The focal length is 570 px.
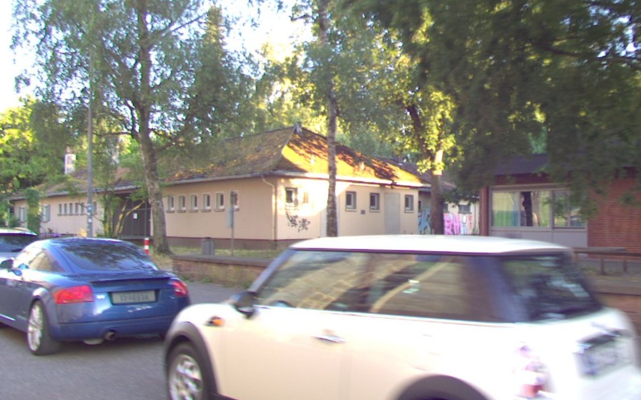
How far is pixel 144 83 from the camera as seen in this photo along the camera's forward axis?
17897mm

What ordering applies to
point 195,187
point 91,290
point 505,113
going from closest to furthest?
point 91,290, point 505,113, point 195,187

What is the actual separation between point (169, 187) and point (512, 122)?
77.6ft

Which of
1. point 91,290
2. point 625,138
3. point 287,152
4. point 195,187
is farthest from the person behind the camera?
point 195,187

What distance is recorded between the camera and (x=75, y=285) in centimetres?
679

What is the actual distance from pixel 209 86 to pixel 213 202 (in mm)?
12140

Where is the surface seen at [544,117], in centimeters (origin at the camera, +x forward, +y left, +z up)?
(1271, -519, 187)

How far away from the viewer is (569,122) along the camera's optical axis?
1146cm

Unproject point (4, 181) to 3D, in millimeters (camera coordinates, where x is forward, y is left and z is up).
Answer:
(54688, 27678, 1577)

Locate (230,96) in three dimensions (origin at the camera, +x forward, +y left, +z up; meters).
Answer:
(17.86, 2.67, 3.07)

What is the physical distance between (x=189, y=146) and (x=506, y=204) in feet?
41.2

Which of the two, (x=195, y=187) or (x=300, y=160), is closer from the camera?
(x=300, y=160)

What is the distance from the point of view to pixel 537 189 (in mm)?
21531

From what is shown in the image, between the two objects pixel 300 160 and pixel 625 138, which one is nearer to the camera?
pixel 625 138

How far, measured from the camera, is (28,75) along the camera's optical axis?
61.7 ft

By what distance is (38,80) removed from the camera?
19148 millimetres

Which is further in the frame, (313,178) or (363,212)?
(363,212)

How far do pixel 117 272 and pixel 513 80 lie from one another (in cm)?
582

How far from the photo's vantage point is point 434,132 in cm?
2548

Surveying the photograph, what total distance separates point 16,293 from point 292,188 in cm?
1743

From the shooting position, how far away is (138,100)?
1895 centimetres

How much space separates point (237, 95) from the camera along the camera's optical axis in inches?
716

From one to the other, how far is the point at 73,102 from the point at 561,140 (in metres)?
14.7
